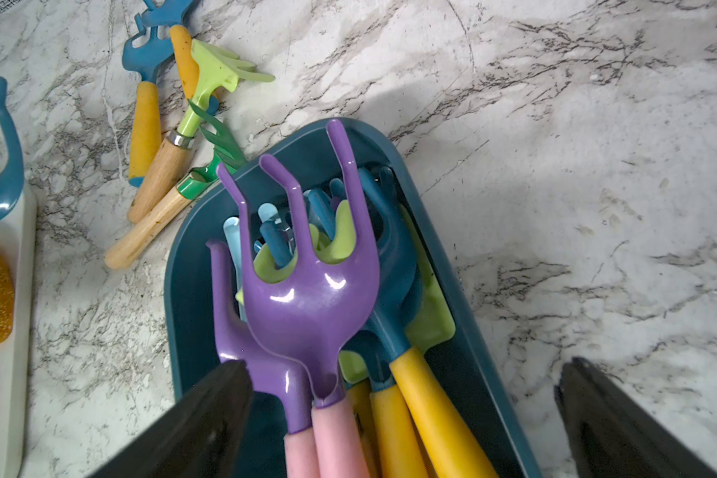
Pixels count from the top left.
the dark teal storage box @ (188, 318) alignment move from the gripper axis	left: 130 mm and down: 63 mm
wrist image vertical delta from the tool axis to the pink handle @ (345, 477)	down: 71 mm
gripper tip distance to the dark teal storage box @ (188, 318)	166 mm
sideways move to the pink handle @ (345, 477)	left: 25 mm
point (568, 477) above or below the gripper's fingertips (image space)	below
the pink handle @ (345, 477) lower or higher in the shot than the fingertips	lower
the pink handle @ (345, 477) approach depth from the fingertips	10 mm
